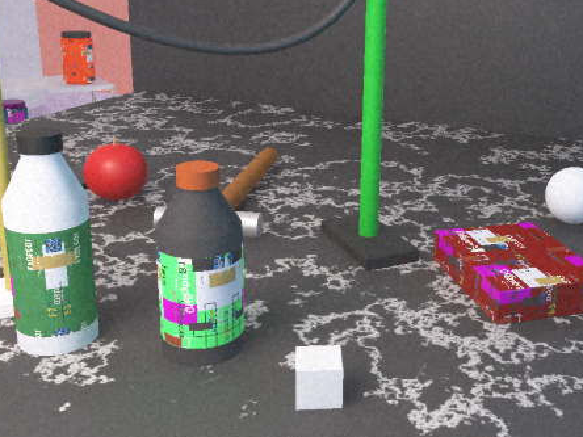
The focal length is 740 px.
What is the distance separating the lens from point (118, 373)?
22.09 inches

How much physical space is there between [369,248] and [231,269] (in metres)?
0.217

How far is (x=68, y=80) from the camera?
233.4 centimetres

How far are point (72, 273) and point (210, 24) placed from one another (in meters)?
0.962

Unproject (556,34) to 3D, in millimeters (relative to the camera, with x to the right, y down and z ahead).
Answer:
(440, -307, 1173)

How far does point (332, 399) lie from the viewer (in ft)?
1.663

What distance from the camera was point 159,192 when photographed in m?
0.946

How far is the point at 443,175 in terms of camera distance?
1.017 m

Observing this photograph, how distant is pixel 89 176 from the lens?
0.888m

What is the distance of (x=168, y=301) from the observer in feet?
1.823

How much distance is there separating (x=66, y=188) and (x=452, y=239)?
35.1 cm

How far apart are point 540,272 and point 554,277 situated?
0.015 metres

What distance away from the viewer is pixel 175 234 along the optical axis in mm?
534

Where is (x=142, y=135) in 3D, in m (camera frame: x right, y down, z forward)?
(-0.231, -0.132, 1.211)

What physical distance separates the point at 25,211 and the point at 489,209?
0.540 metres

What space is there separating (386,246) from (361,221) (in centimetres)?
4.0

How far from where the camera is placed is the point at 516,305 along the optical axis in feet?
1.994

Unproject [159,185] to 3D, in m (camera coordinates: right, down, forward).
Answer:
(-0.164, -0.042, 0.971)
